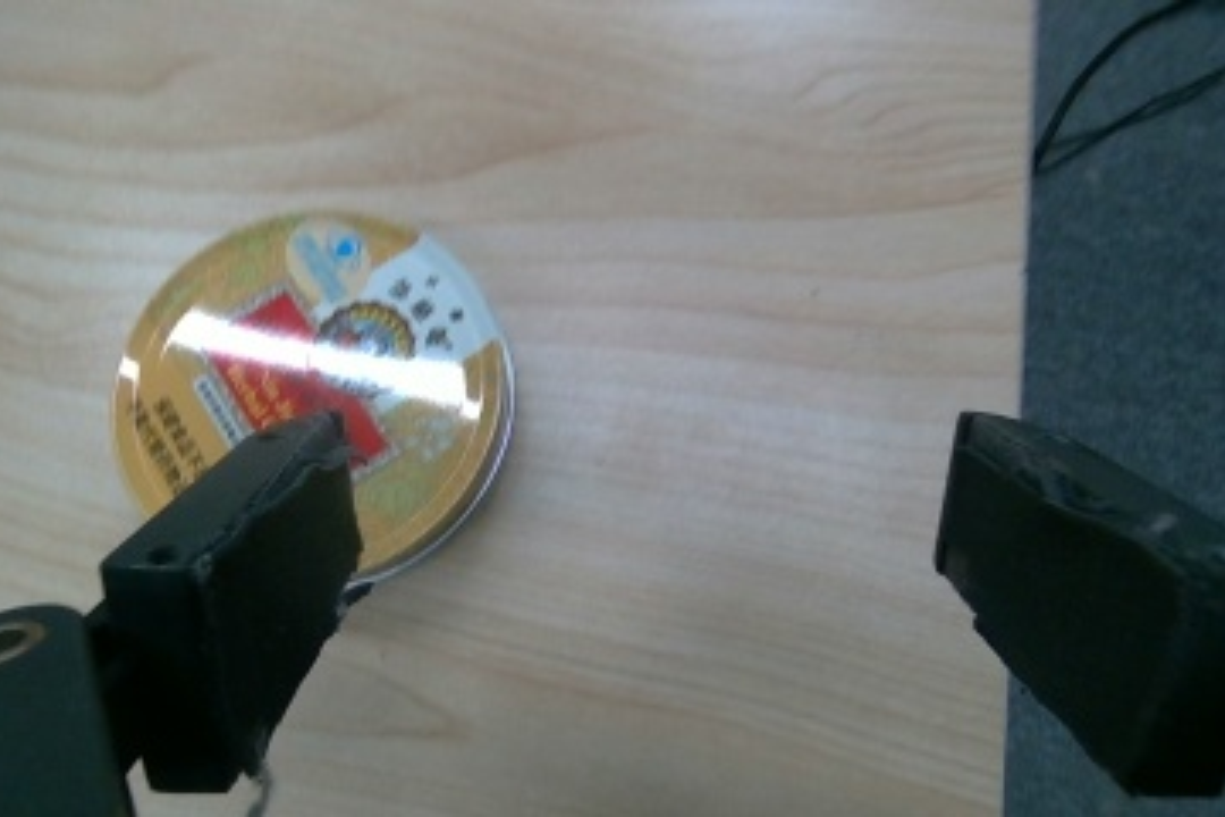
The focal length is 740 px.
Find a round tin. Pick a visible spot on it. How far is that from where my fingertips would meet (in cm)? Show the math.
Where the fingertips would meet: at (645, 451), depth ≈ 11.2 cm
Round tin: at (324, 314), depth ≈ 13.4 cm
Ahead = object depth − fingertip depth = 13.4 − 11.2 = 2.2 cm
Right of the fingertips ≈ -5.7 cm
Down from the fingertips ≈ -2.3 cm
Straight-line distance = √(ahead² + right² + down²) = √(2.2² + (-5.7)² + (-2.3)²) = 6.5 cm
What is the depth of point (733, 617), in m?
0.142
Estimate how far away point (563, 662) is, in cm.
14.0
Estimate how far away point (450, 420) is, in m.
0.129
